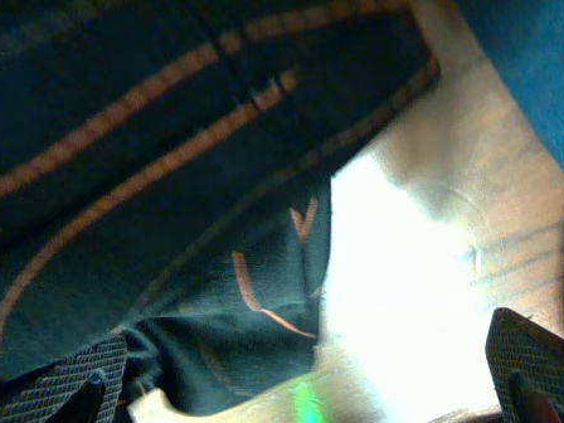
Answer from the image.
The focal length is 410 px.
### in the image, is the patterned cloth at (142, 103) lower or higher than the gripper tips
In the image, the patterned cloth at (142, 103) appears higher than the gripper tips.

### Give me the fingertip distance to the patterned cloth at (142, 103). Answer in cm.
That's about 6.3 cm.

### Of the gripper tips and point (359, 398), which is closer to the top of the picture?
The gripper tips are closer to the top edge than point (359, 398).

